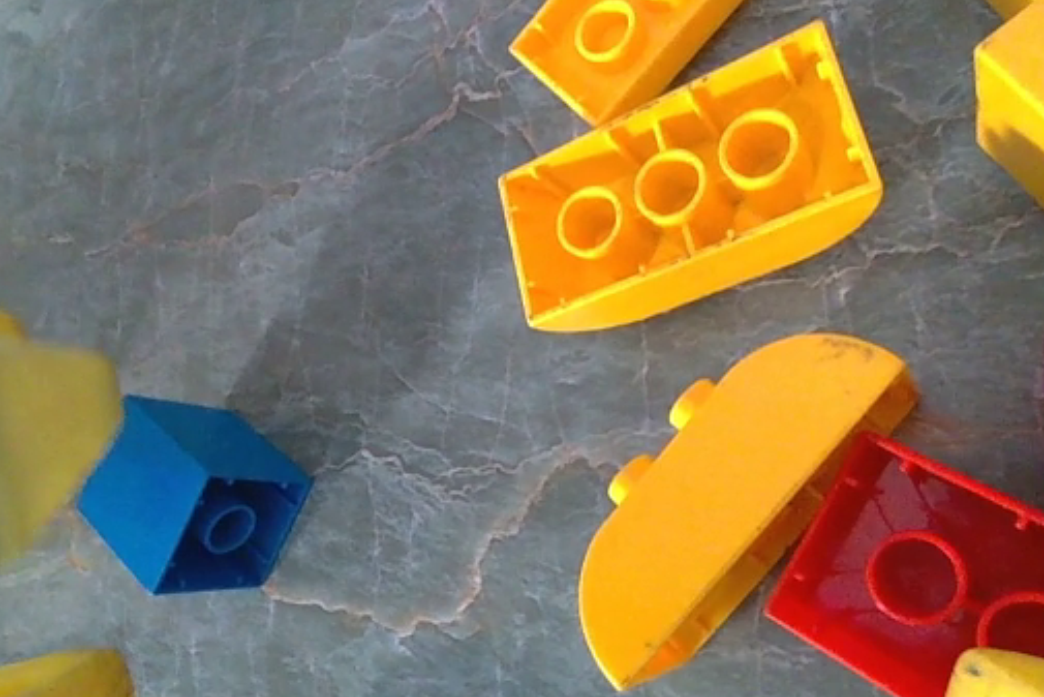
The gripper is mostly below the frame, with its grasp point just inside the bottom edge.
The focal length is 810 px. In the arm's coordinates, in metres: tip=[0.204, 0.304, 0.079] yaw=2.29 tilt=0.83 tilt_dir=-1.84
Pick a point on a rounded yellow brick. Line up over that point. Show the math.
Rounded yellow brick: pixel (737, 497)
Spot straight below the gripper: (650, 659)
Gap right in the picture: about 0.015 m
Gap up in the picture: about 0.023 m
Picture right, in the arm's axes = (cos(yaw), sin(yaw)) = (cos(2.29), sin(2.29)) = (-0.659, 0.752)
Picture up, in the arm's axes = (-sin(yaw), cos(yaw)) = (-0.752, -0.659)
Move = gap right * picture right + gap up * picture up = 0.015 * (-0.659, 0.752) + 0.023 * (-0.752, -0.659) = (-0.027, -0.004) m
Goal = tip + move = (0.204, 0.304) + (-0.027, -0.004) = (0.177, 0.300) m
Length of the move = sqrt((-0.027)^2 + (-0.004)^2) = 0.027 m
Lined up to begin with (within 0.02 m)? 0.027 >= 0.02, so no
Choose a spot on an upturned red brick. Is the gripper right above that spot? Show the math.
Upturned red brick: pixel (974, 580)
Spot straight below the gripper: (650, 659)
Gap right in the picture: about 0.044 m
Gap up in the picture: about 0.012 m
Picture right, in the arm's axes = (cos(yaw), sin(yaw)) = (cos(2.29), sin(2.29)) = (-0.659, 0.752)
Picture up, in the arm's axes = (-sin(yaw), cos(yaw)) = (-0.752, -0.659)
Move = gap right * picture right + gap up * picture up = 0.044 * (-0.659, 0.752) + 0.012 * (-0.752, -0.659) = (-0.038, 0.025) m
Goal = tip + move = (0.204, 0.304) + (-0.038, 0.025) = (0.166, 0.329) m
Length of the move = sqrt((-0.038)^2 + 0.025^2) = 0.045 m
Lined up (within 0.02 m)? 0.045 >= 0.02, so no
